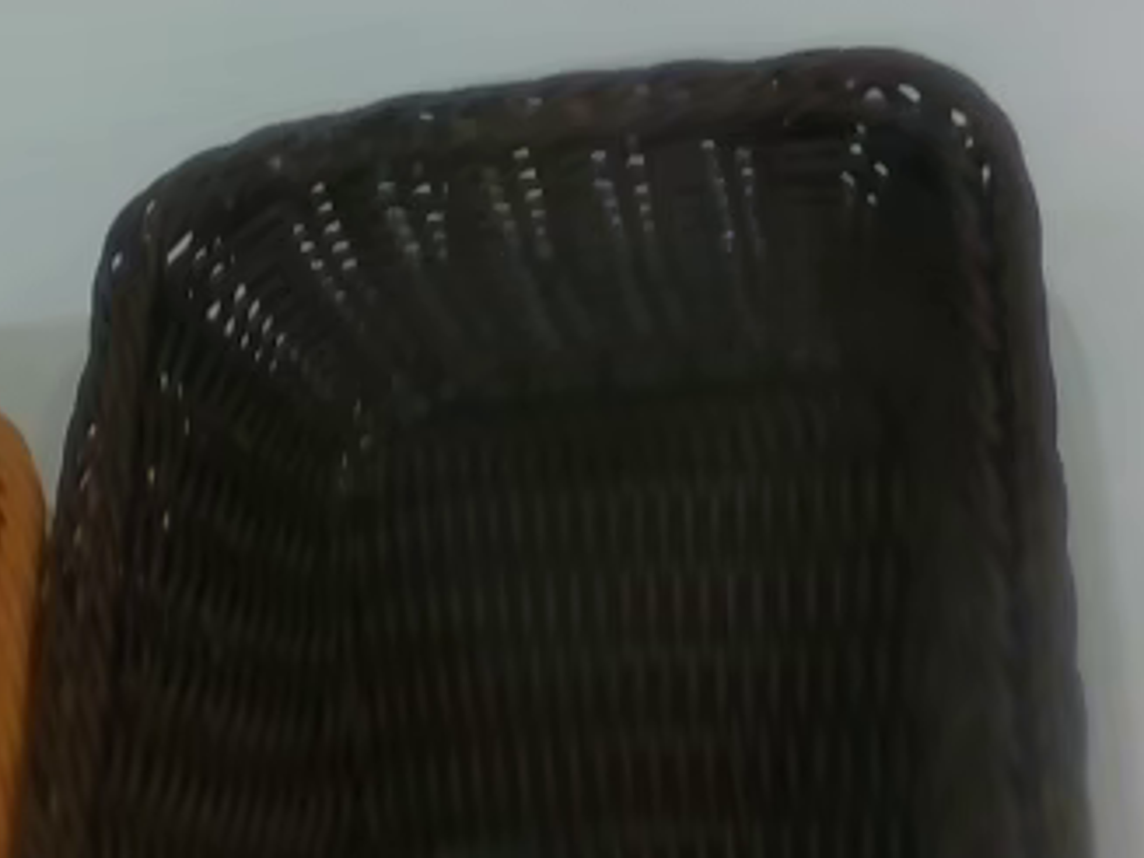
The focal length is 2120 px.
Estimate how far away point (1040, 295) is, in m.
0.42
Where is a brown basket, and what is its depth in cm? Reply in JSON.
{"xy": [565, 467], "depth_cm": 52.2}
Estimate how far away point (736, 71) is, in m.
0.45
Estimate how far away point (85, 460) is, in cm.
47.9
